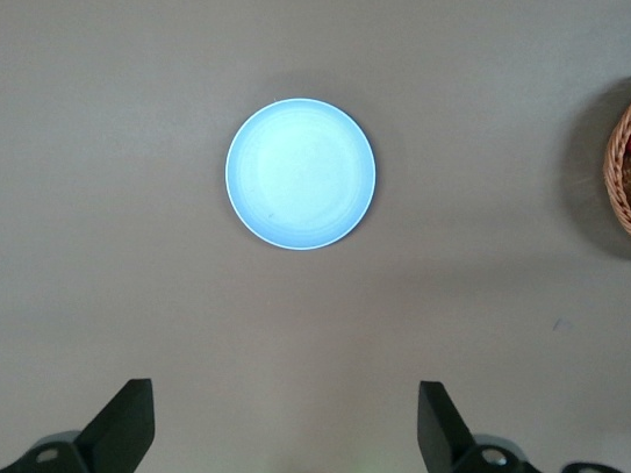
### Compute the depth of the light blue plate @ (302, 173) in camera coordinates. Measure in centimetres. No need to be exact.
61

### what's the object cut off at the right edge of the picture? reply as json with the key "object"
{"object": "wicker basket"}

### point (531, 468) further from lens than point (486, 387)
No.

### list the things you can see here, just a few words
blue plate, part of a wicker basket, two black gripper fingers

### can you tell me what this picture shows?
a light blue round plate sits on a plain grey surface, with part of a woven basket at the right edge and two dark gripper fingers at the bottom.

